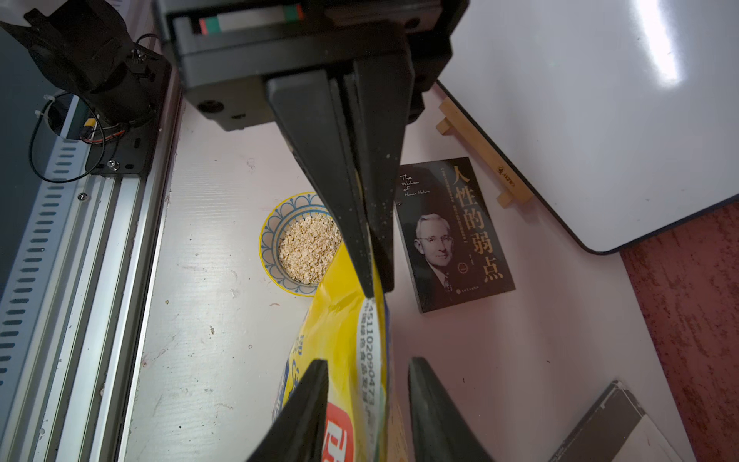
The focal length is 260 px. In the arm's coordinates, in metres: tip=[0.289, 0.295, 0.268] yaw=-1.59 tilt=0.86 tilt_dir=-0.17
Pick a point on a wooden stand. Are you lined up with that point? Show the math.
Wooden stand: at (455, 121)
Where the gripper would land, going straight down: (361, 370)
Offset right in the picture: about 0.172 m
Offset up in the picture: about 0.309 m
Picture right, in the arm's axes = (cos(yaw), sin(yaw)) = (cos(-1.59), sin(-1.59)) = (-0.019, -1.000)
Picture up, in the arm's axes = (-sin(yaw), cos(yaw)) = (1.000, -0.019)
Move = offset right * picture right + offset up * picture up = 0.172 * (-0.019, -1.000) + 0.309 * (1.000, -0.019) = (0.306, -0.178) m
New position = tip + move = (0.289, 0.295) + (0.306, -0.178) = (0.595, 0.117) m
Distance to move = sqrt(0.306^2 + (-0.178)^2) = 0.354 m
Lined up (within 0.02 m)? 0.354 >= 0.02, so no
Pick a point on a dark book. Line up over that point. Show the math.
Dark book: at (460, 272)
Where the gripper would land, going straight down: (361, 370)
Offset right in the picture: about 0.175 m
Offset up in the picture: about 0.095 m
Picture right, in the arm's axes = (cos(yaw), sin(yaw)) = (cos(-1.59), sin(-1.59)) = (-0.019, -1.000)
Picture up, in the arm's axes = (-sin(yaw), cos(yaw)) = (1.000, -0.019)
Move = offset right * picture right + offset up * picture up = 0.175 * (-0.019, -1.000) + 0.095 * (1.000, -0.019) = (0.092, -0.177) m
New position = tip + move = (0.289, 0.295) + (0.092, -0.177) = (0.381, 0.118) m
Distance to move = sqrt(0.092^2 + (-0.177)^2) = 0.199 m
Lined up before moving (within 0.02 m)? 0.199 >= 0.02, so no
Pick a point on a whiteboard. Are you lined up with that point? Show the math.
Whiteboard: at (599, 89)
Where the gripper would land, going straight down: (361, 370)
Offset right in the picture: about 0.292 m
Offset up in the picture: about 0.272 m
Picture right, in the arm's axes = (cos(yaw), sin(yaw)) = (cos(-1.59), sin(-1.59)) = (-0.019, -1.000)
Picture up, in the arm's axes = (-sin(yaw), cos(yaw)) = (1.000, -0.019)
Move = offset right * picture right + offset up * picture up = 0.292 * (-0.019, -1.000) + 0.272 * (1.000, -0.019) = (0.266, -0.297) m
New position = tip + move = (0.289, 0.295) + (0.266, -0.297) = (0.555, -0.002) m
Distance to move = sqrt(0.266^2 + (-0.297)^2) = 0.399 m
Lined up (within 0.02 m)? 0.399 >= 0.02, so no
